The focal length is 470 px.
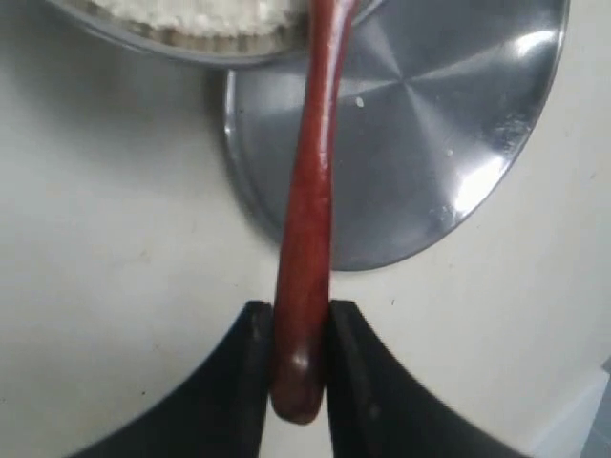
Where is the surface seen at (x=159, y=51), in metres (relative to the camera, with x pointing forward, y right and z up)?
(0.106, -0.032, 0.035)

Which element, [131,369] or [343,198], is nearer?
[131,369]

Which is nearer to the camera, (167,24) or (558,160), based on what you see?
(167,24)

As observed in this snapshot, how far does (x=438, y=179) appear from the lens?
280mm

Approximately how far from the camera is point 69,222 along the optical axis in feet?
0.572

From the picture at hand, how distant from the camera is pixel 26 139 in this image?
6.10 inches

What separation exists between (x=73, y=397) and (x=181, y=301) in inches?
2.37

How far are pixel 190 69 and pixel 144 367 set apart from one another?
5.51 inches

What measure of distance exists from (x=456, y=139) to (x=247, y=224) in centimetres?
13.5

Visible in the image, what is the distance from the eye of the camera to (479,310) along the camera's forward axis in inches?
15.95

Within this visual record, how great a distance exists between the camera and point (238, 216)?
0.709 feet

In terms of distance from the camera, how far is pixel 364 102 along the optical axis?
227mm

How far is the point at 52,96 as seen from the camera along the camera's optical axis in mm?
154

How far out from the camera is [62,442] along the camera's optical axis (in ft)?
0.707

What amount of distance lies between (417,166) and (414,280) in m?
0.095

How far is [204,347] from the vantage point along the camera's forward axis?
0.789 feet

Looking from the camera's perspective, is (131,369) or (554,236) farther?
(554,236)

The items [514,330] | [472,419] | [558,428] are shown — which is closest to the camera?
[514,330]

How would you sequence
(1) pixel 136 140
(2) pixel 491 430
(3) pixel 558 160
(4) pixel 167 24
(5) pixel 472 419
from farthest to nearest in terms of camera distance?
(2) pixel 491 430
(5) pixel 472 419
(3) pixel 558 160
(1) pixel 136 140
(4) pixel 167 24

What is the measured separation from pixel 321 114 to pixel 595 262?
0.516 metres

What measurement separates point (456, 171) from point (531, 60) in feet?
0.236

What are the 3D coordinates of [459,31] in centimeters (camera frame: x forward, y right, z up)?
(23.9, 7.8, 9.0)

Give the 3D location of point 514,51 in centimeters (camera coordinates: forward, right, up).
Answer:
(25.9, 11.4, 8.6)
